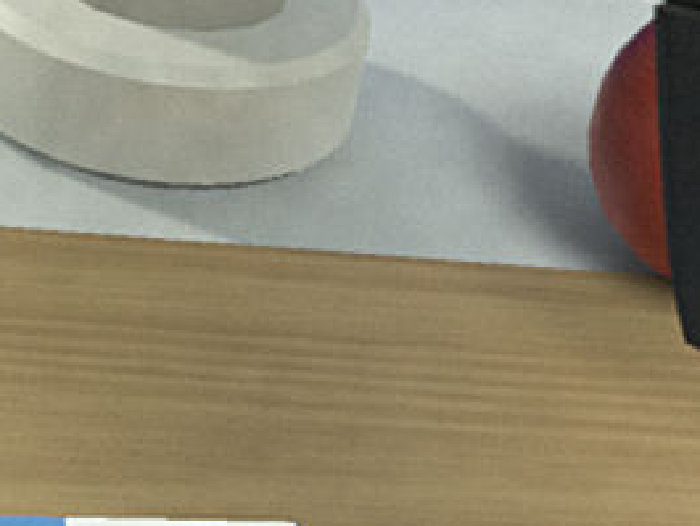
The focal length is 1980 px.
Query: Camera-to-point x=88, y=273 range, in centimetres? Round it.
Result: 45
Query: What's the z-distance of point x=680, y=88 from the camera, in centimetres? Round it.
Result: 23
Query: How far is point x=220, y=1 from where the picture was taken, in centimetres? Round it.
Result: 49
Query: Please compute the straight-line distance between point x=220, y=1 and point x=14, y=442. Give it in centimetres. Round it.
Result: 15
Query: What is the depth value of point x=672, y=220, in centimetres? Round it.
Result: 24
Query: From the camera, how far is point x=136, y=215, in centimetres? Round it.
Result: 48
